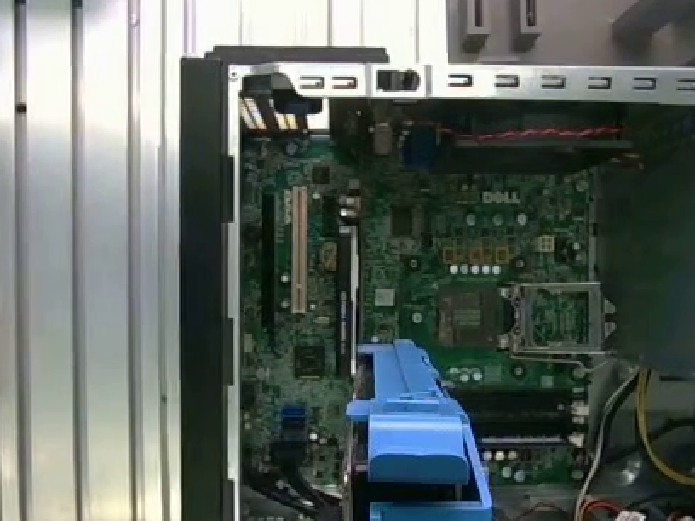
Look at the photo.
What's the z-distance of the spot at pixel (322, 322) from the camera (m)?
0.466
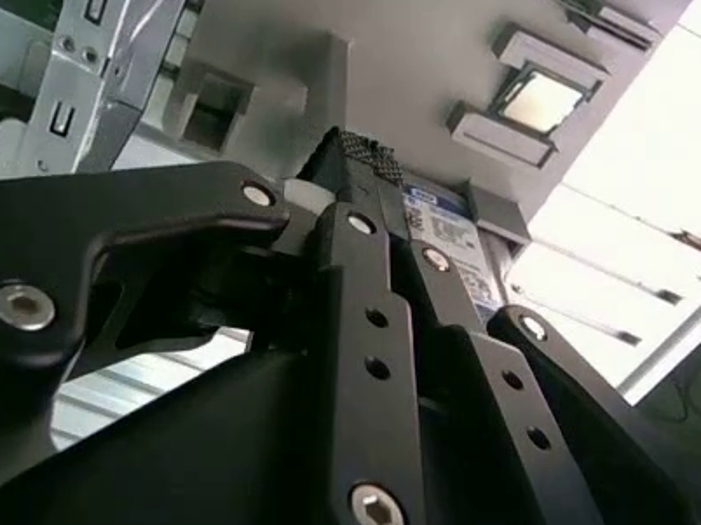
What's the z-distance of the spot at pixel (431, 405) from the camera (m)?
0.098
